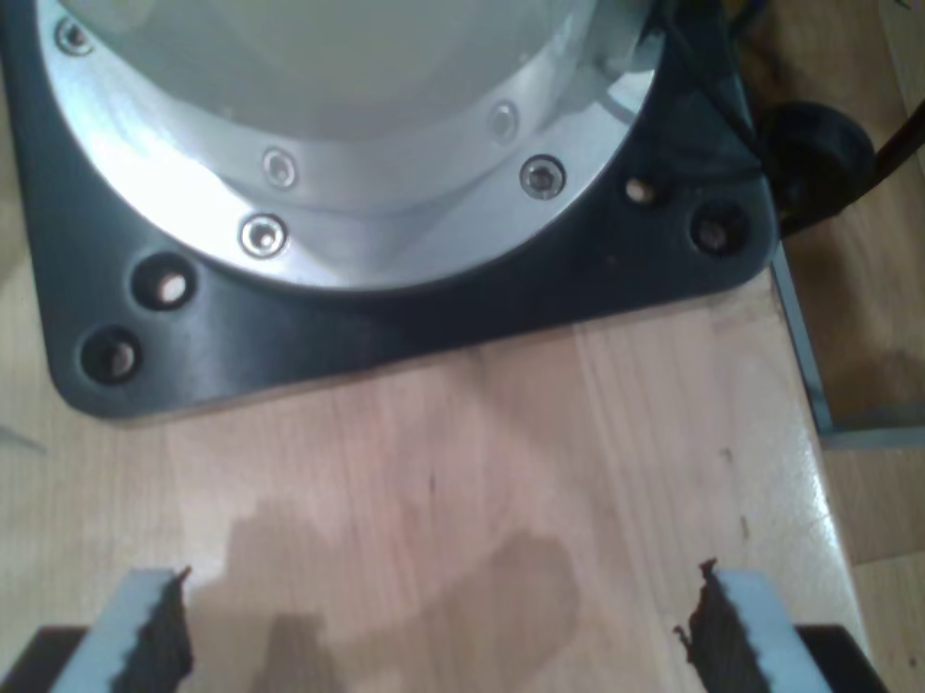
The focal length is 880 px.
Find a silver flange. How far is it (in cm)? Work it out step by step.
Pixel: (362, 218)
Edge pixels: (76, 138), (602, 170)
Size in pixels = √((602 − 76)² + (170 − 138)²) = 527 px
Actual size ≈ 9.9 cm
Depth = focal length × actual size ÷ size in pixels = 880 × 9.9 ÷ 527 = 16.5 cm
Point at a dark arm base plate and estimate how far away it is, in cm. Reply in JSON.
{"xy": [432, 311], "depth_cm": 17.3}
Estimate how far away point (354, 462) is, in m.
0.175
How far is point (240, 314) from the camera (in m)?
0.173
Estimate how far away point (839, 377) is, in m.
0.894
